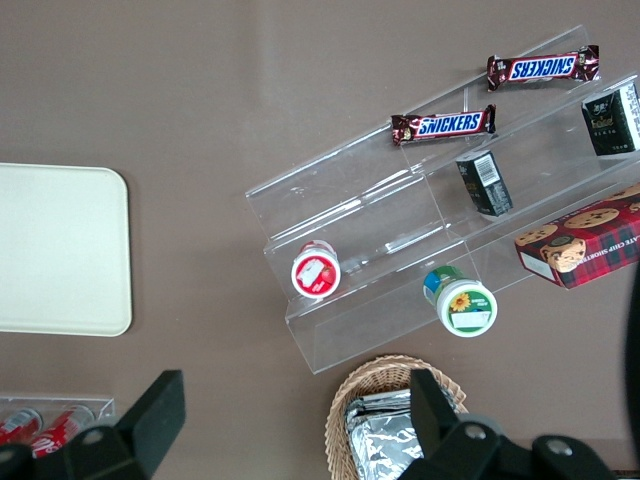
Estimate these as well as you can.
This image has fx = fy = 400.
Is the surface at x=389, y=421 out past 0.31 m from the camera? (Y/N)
Y.
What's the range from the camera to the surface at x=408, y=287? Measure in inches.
21.9 in.
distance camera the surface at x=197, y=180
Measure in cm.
56.2 cm.
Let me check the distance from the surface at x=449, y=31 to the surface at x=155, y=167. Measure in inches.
17.3 in.
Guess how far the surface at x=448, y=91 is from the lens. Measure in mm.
532 mm.
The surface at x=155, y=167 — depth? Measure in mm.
562 mm.
